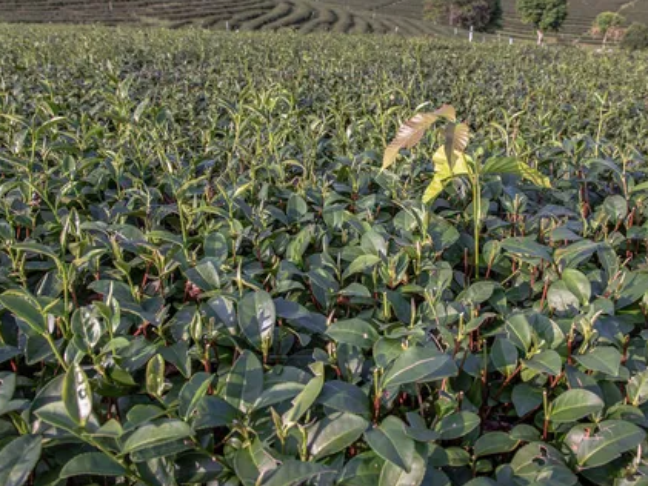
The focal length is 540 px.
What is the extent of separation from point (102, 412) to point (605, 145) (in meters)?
2.32

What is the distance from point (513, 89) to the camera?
5247 millimetres

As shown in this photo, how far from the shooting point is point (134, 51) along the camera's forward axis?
7.79 metres

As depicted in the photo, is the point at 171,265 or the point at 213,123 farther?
the point at 213,123

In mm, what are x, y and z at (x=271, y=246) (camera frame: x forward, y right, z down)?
(1681, -159, 10)

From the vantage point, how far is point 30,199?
6.03ft

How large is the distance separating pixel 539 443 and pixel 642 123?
3.47 m

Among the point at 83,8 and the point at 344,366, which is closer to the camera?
the point at 344,366

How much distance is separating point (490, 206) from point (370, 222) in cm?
47

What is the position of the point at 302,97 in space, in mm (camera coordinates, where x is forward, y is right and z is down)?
(4454, -176, -1215)

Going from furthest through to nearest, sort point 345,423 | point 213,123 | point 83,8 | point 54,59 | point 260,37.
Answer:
point 83,8
point 260,37
point 54,59
point 213,123
point 345,423

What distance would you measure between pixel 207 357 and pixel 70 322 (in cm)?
32

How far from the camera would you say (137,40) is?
9734 mm

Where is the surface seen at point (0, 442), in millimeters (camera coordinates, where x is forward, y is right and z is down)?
(1075, -602, 372)

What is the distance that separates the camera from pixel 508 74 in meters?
6.35

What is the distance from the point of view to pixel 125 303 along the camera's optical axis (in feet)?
4.24

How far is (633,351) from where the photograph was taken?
1.24 m

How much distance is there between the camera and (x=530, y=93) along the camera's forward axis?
464cm

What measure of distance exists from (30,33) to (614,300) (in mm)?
13479

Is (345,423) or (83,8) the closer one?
(345,423)

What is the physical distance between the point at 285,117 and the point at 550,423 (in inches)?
79.5

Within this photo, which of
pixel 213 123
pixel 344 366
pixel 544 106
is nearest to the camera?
pixel 344 366

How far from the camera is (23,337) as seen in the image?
4.21 ft
